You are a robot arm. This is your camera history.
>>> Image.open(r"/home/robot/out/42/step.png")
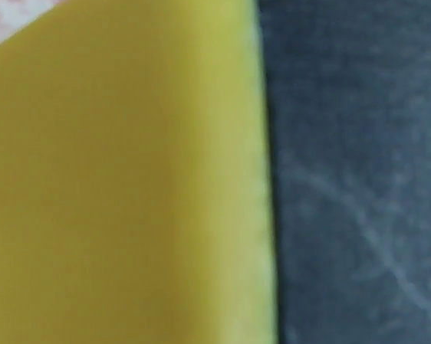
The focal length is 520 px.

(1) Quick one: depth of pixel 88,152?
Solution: 31 mm
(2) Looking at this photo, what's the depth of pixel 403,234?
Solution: 33 mm
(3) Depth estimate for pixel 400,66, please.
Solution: 34 mm
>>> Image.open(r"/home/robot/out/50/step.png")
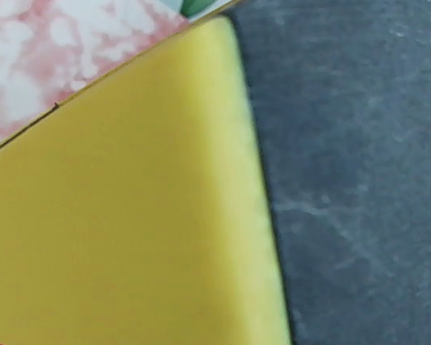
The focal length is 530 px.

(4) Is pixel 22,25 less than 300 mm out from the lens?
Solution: No
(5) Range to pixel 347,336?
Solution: 47 mm
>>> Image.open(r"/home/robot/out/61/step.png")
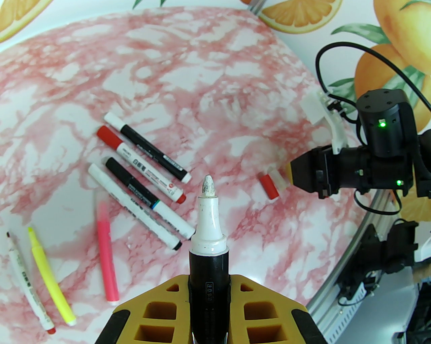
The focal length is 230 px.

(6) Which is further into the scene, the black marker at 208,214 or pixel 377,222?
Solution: Pixel 377,222
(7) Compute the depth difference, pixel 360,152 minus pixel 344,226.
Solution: -153 mm
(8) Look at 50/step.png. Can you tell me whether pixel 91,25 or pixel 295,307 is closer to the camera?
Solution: Pixel 295,307
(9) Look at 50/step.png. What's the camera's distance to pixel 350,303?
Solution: 47 mm
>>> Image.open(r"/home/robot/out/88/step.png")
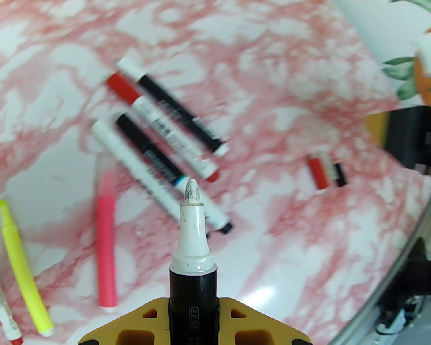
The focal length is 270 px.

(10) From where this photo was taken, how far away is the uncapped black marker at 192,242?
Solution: 79 mm
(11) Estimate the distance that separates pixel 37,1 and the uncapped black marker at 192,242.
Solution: 377 mm
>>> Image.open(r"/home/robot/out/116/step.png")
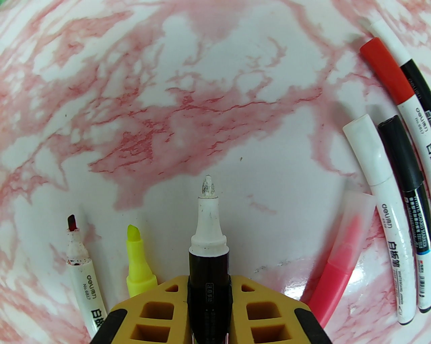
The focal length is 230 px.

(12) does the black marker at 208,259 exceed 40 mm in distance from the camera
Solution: Yes
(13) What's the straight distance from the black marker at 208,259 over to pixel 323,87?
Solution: 95 mm
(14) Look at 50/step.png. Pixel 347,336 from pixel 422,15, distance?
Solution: 32 mm
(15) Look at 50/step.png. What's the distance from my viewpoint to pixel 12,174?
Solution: 49 mm
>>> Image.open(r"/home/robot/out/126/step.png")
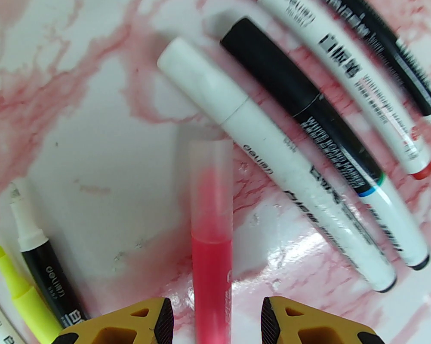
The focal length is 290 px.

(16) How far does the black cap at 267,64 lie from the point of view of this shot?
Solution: 93 mm
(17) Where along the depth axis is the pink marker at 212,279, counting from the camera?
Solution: 103 mm
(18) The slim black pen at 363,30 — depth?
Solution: 97 mm
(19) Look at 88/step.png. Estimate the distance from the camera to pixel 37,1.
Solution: 244 mm
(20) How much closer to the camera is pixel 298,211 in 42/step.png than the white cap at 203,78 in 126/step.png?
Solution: 61 mm
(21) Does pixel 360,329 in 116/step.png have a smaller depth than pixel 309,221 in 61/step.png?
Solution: Yes
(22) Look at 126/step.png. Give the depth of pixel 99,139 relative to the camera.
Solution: 104 mm
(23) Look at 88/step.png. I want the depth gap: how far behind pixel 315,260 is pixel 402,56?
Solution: 194 mm
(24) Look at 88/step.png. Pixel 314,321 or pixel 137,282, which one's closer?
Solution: Pixel 137,282
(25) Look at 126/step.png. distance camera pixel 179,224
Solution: 111 mm
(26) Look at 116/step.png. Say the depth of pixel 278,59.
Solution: 99 mm
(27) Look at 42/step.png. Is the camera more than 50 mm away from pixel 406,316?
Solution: No
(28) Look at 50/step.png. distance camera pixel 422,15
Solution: 49 mm
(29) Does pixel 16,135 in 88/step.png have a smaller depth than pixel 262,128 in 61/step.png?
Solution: Yes
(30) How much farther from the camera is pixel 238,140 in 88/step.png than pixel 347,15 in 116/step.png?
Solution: 198 mm
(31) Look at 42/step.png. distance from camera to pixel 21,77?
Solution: 33 mm
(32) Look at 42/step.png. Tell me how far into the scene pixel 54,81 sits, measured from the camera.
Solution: 32 mm
